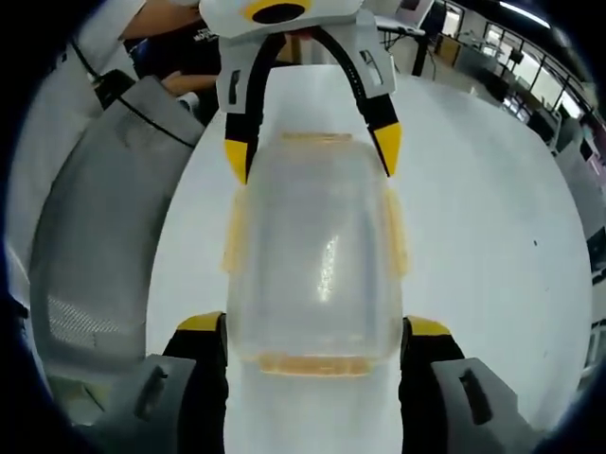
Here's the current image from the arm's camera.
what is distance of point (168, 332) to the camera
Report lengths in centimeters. Roughly 16.5 cm.
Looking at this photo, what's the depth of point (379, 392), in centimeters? Roughly 13.5 cm.
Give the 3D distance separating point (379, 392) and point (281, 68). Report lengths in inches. Roughly 25.9 in.
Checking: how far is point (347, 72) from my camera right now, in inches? Roughly 4.0 in.
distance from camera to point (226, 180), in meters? Roughly 0.242 m.
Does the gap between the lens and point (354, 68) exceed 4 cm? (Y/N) Y.
